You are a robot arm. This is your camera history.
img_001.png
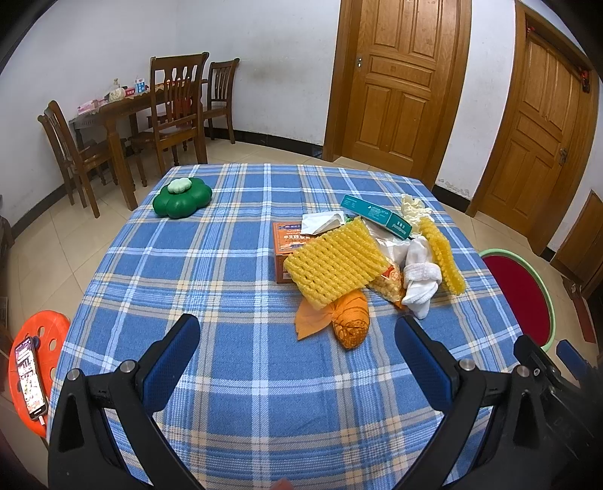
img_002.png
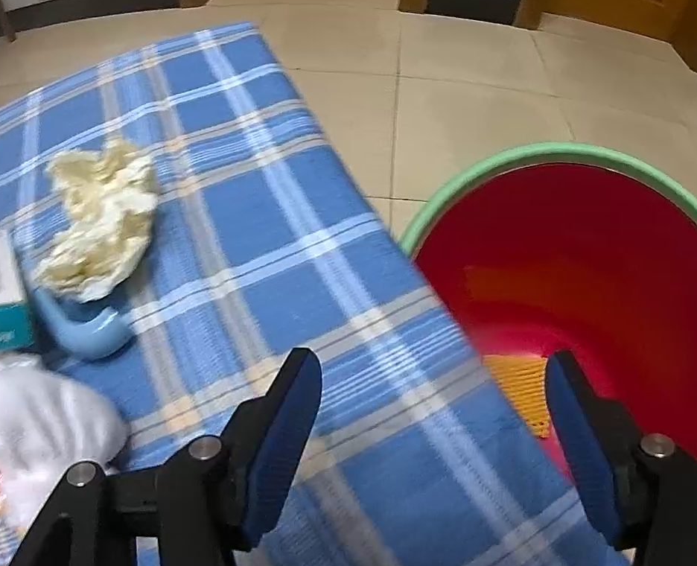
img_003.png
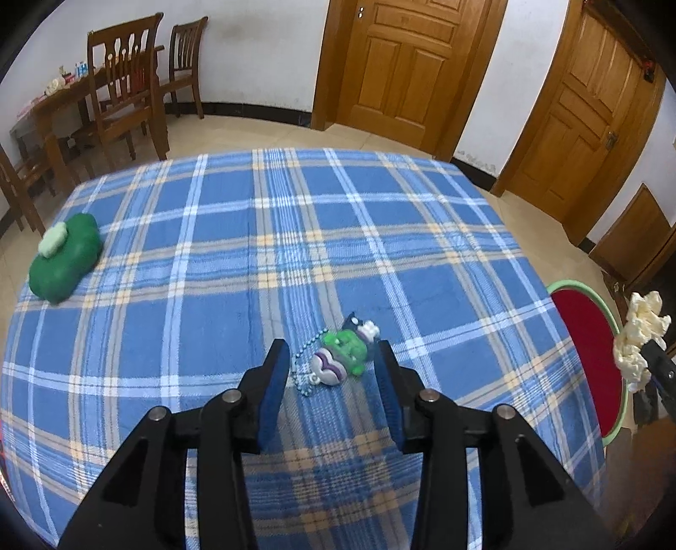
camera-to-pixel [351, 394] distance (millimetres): 135
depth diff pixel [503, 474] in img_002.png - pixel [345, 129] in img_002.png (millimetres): -958
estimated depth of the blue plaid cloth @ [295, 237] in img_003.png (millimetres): 198
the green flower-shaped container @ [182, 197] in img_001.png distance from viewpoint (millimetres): 302
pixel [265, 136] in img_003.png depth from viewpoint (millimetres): 1490
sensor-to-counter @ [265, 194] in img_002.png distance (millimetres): 228
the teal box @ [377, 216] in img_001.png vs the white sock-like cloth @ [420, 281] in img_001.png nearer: white sock-like cloth
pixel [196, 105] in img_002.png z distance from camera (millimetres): 271
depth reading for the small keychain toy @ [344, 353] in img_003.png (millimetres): 135
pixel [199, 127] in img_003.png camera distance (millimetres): 1536
